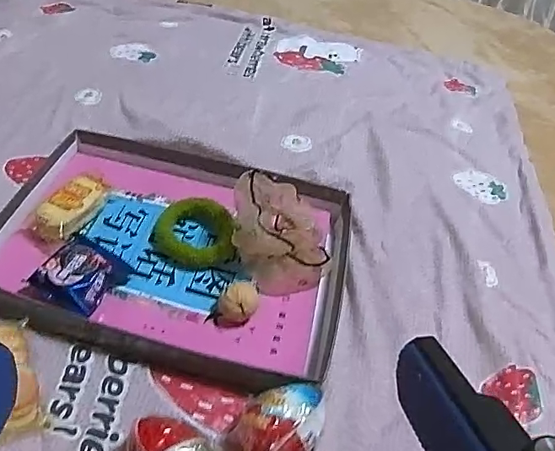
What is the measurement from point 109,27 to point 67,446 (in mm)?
684

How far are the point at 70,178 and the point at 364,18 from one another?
31.93 inches

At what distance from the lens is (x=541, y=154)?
0.737 metres

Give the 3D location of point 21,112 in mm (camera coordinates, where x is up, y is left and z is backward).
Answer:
(138, 313, -572)

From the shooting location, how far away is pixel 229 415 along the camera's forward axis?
1.169 ft

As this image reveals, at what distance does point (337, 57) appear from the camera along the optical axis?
83.6 centimetres

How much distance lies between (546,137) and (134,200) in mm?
676

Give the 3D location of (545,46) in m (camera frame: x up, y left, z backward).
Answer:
(0.481, -0.763, -1.249)

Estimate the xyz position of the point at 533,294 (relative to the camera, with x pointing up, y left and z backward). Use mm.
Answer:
(-73, -268, -491)

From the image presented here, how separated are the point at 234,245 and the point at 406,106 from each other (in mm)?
412

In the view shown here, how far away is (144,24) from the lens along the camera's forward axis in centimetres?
80.5

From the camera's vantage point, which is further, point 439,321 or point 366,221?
point 366,221

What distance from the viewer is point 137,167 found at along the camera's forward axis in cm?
53.7

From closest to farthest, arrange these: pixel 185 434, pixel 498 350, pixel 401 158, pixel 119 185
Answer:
pixel 185 434, pixel 498 350, pixel 119 185, pixel 401 158

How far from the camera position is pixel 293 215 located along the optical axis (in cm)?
45.6

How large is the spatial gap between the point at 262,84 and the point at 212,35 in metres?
0.178

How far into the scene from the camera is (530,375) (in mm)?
408

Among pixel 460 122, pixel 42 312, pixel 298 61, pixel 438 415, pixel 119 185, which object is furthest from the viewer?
pixel 298 61

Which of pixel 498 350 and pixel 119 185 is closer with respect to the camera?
pixel 498 350

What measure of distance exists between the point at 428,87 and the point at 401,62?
0.089 meters

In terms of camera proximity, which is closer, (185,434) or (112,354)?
(185,434)

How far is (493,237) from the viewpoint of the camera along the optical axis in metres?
0.545

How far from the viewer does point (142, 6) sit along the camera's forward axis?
2.886 feet
